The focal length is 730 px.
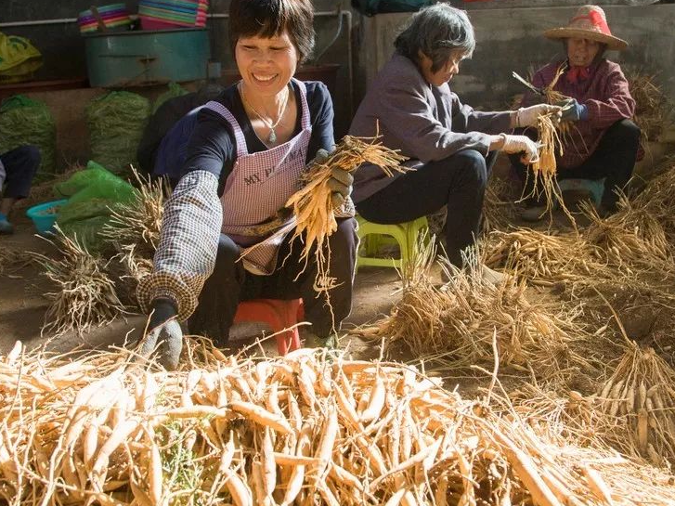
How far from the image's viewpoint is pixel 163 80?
6.01 metres

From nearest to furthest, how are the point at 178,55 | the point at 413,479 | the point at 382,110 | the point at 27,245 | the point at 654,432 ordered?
the point at 413,479 → the point at 654,432 → the point at 382,110 → the point at 27,245 → the point at 178,55

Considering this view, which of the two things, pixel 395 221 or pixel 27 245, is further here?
pixel 27 245

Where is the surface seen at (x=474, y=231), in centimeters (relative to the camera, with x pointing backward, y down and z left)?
(-342, -10, -65)

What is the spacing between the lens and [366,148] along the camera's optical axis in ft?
6.80

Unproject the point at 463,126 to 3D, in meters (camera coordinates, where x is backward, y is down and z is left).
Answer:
(-3.79, -0.66, -0.66)

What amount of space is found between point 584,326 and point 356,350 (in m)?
0.97

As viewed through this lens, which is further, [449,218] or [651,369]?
[449,218]

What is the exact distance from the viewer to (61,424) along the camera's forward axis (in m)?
1.23

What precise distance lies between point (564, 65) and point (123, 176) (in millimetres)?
3504

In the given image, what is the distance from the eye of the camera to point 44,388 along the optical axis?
1332mm

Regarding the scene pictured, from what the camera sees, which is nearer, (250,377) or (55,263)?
(250,377)

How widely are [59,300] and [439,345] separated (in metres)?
1.79

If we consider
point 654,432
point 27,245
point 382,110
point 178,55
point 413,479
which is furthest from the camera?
point 178,55

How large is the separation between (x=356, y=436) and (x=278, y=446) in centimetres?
14

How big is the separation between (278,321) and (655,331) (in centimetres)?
156

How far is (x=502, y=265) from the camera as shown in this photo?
3961 mm

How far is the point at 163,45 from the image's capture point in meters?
5.89

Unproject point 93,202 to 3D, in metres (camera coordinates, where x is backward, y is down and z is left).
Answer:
(-4.07, -0.28, 1.37)

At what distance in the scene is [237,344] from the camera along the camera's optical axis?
3.16 metres

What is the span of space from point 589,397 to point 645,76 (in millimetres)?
3666

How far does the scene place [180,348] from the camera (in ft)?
5.44

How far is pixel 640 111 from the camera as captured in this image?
200 inches
